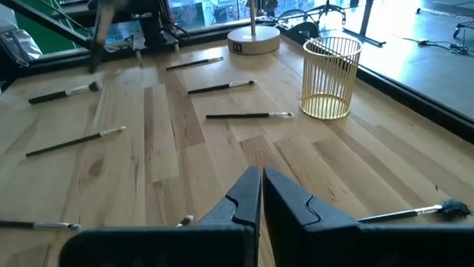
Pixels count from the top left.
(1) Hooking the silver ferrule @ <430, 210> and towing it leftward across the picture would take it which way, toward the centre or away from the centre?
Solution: toward the centre
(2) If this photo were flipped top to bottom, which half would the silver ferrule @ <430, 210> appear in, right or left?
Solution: right
